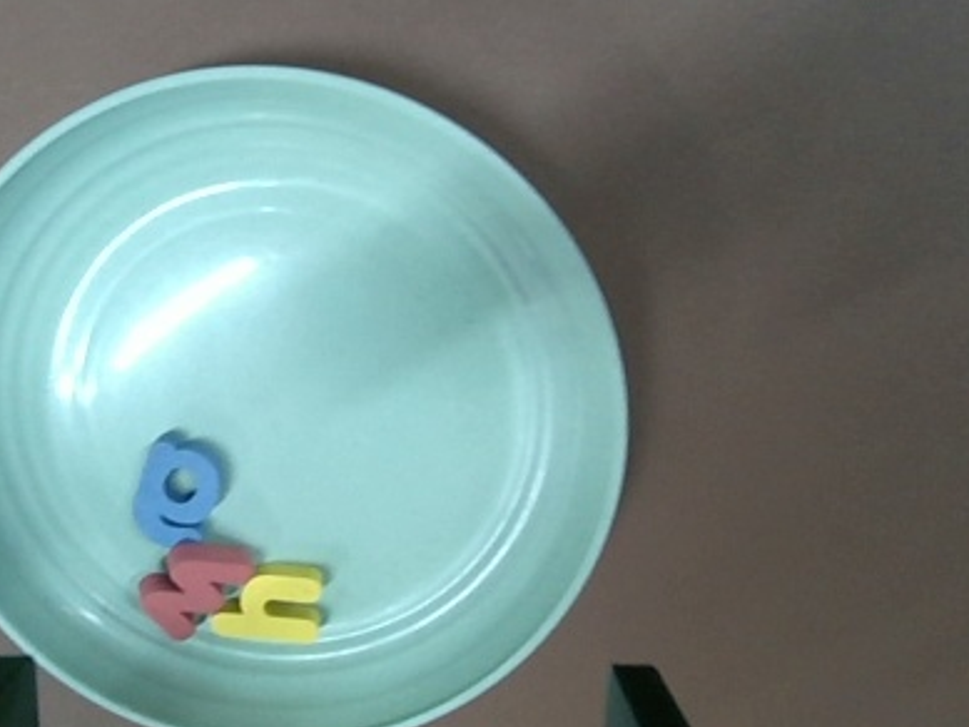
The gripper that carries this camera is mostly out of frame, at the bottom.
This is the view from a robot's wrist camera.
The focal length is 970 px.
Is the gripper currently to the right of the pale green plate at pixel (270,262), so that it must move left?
yes
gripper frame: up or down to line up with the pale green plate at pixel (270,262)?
up
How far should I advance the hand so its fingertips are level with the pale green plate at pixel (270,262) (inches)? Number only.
5
